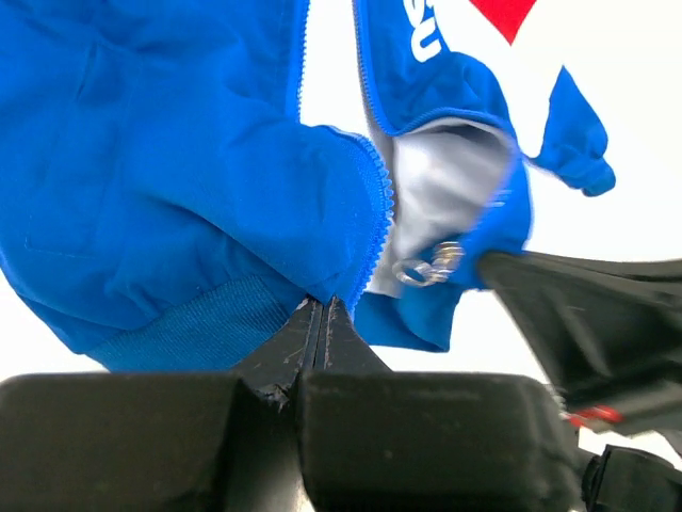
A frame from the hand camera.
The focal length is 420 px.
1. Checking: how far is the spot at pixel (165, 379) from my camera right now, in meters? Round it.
0.03 meters
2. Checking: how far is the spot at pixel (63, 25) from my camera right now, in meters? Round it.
0.20 meters
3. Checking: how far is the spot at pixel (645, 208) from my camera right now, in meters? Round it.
0.67 meters
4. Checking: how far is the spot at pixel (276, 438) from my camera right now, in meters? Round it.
0.05 meters
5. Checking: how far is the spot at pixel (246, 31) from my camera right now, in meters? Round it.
0.24 meters
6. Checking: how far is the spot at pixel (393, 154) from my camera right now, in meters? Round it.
0.29 meters
